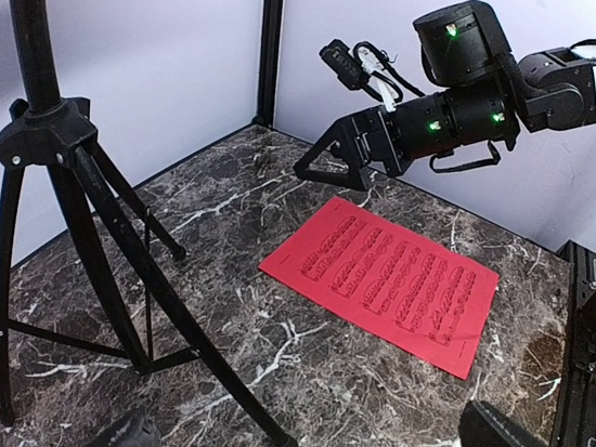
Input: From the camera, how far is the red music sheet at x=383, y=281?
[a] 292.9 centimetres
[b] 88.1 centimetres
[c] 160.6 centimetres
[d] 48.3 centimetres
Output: d
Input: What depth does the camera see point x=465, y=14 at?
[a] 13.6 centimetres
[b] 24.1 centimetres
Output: b
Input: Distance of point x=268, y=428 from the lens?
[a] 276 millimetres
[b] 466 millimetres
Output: a
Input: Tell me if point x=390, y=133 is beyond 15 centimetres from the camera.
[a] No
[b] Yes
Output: b
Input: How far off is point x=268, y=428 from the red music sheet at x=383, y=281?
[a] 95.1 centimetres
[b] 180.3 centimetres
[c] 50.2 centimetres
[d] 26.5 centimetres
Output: d
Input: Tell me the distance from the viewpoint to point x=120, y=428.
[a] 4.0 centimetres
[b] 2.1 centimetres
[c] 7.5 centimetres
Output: c
